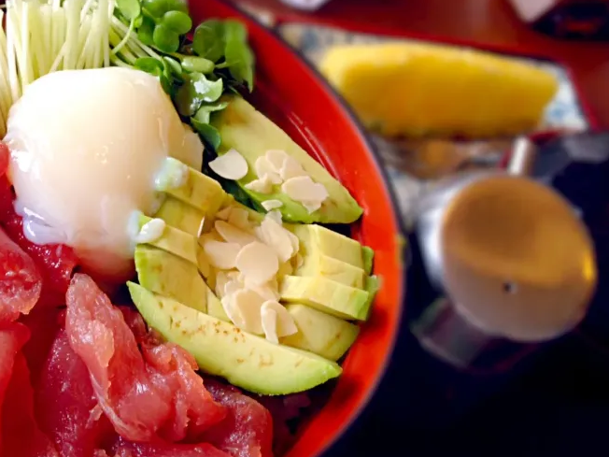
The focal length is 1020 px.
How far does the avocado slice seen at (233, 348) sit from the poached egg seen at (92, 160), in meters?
0.06 m
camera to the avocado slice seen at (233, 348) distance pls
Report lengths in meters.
0.27 m
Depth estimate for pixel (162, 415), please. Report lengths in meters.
0.25 m
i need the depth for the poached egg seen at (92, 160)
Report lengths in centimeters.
27 cm
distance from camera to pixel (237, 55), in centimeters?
30 cm
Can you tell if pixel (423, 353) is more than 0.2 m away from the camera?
yes
